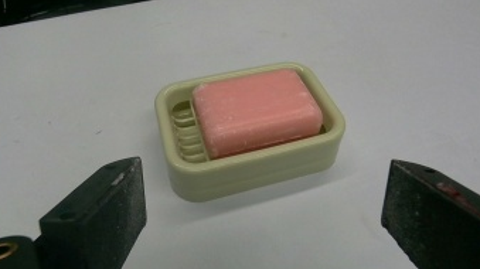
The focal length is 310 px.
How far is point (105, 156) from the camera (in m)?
0.227
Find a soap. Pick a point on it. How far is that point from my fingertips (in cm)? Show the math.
Where the fingertips would meet: pixel (260, 177), depth ≈ 11.4 cm
Soap: pixel (256, 112), depth ≈ 19.3 cm
Forward = object depth − fingertip depth = 19.3 − 11.4 = 7.9 cm
Right of the fingertips ≈ 0.5 cm
Down from the fingertips ≈ -3.6 cm
Distance = √(forward² + right² + down²) = √(7.9² + 0.5² + (-3.6)²) = 8.7 cm
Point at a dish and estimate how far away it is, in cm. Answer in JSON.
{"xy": [245, 169], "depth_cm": 19.2}
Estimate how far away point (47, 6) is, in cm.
139.7
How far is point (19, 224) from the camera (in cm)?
19.6
